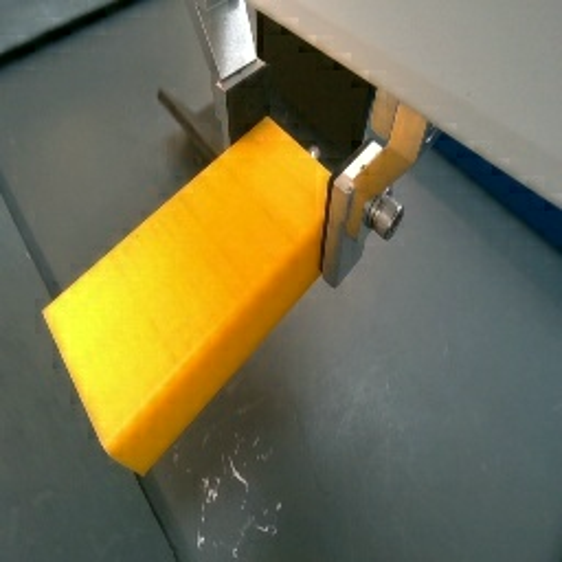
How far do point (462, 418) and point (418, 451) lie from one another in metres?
0.032

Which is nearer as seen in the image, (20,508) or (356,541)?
(20,508)

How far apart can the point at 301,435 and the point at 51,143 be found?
269 millimetres

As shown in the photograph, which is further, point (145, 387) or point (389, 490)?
point (389, 490)

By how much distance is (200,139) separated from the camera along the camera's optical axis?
0.236m

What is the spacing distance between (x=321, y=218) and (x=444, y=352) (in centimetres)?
13.0

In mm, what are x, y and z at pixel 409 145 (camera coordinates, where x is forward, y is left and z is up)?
(103, -41, 31)

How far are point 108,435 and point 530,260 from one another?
0.277 meters

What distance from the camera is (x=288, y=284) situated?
136 mm

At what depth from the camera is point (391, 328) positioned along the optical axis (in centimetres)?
22.0

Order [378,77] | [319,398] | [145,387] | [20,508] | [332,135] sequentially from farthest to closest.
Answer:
[332,135] → [319,398] → [20,508] → [145,387] → [378,77]

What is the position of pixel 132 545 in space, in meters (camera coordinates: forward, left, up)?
(0.151, 0.063, -0.088)

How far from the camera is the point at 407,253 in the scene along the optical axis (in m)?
0.244

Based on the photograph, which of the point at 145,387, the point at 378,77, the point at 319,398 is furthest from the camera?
the point at 319,398

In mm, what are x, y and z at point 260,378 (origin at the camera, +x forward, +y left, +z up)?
(205, 9, -44)

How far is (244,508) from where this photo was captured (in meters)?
0.177

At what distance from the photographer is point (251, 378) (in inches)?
8.08

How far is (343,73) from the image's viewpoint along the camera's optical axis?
0.788 ft

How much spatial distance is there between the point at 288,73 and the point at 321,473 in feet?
0.759

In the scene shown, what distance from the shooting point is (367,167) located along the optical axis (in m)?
0.115

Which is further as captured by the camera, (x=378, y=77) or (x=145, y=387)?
(x=145, y=387)

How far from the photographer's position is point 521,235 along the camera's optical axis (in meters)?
0.252

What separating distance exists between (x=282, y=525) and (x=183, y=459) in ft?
0.193
